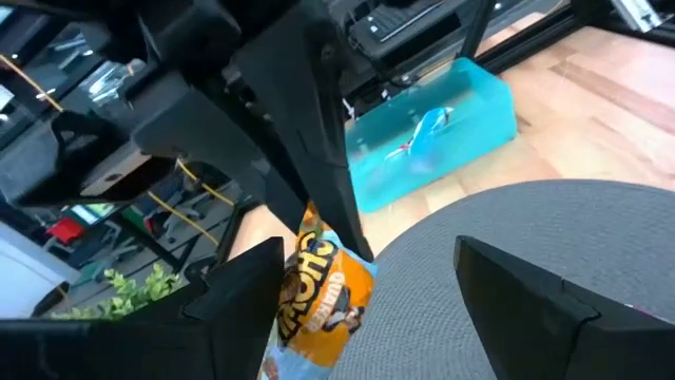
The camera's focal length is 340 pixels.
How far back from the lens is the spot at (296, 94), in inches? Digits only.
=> 4.3
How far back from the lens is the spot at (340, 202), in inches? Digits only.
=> 4.6
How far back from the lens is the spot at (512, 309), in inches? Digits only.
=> 3.0
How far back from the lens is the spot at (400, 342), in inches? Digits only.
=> 12.5
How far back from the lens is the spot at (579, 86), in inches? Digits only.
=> 17.4
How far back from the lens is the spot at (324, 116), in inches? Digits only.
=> 4.4
